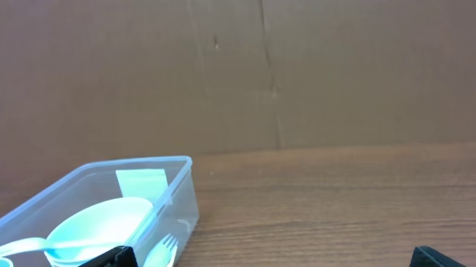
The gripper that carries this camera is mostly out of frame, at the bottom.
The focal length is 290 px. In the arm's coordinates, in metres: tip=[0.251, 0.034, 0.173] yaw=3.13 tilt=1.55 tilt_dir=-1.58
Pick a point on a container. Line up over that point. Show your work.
Container: at (152, 178)
Where the gripper would land: below the image
Error right in the image ≈ -0.196 m
Error up in the image ≈ 0.306 m
Image right, in the arm's axes = (cos(yaw), sin(yaw)) = (cos(3.13), sin(3.13)) = (-1.000, 0.012)
Image up, in the arm's axes = (-sin(yaw), cos(yaw)) = (-0.012, -1.000)
Move = error right · image right + error up · image up = -0.196 · (-1.000, 0.012) + 0.306 · (-0.012, -1.000) = (0.192, -0.308) m
Target = tip + move = (0.251, 0.034) + (0.192, -0.308) = (0.443, -0.274) m
Length of the move = √(0.192² + (-0.308)²) = 0.363 m
Lined up already (within 0.02 m)? 0.363 ≥ 0.02, so no
